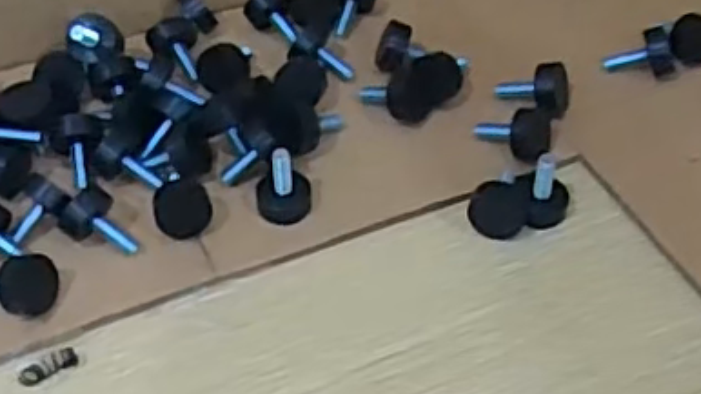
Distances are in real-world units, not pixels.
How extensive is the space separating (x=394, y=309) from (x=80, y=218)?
0.453 feet

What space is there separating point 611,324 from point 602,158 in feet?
0.312

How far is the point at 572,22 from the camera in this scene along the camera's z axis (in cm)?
55.5

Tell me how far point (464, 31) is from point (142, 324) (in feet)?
0.784

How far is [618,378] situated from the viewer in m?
0.409

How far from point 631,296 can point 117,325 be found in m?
0.214

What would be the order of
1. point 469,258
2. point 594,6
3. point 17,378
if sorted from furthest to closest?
point 594,6
point 469,258
point 17,378

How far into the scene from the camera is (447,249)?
45.0 cm

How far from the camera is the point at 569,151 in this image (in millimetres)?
493

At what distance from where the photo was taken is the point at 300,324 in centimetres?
42.4

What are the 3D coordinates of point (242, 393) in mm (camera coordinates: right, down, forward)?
(-42, 77, 406)

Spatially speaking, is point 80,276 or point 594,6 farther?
point 594,6

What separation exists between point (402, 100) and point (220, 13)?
0.413 feet

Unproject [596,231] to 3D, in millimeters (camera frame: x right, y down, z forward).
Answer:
(109, 15, 456)

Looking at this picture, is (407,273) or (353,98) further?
(353,98)

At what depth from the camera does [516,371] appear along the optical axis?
1.348ft

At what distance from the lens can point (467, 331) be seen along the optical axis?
424mm

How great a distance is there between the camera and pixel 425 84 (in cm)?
49.6

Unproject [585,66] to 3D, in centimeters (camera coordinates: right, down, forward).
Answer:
(12.1, -6.8, 52.8)

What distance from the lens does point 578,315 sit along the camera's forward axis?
42.7cm

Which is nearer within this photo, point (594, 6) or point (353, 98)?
point (353, 98)

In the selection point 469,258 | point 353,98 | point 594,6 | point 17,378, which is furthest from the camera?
point 594,6

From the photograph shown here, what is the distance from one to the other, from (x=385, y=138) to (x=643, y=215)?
12.4 centimetres
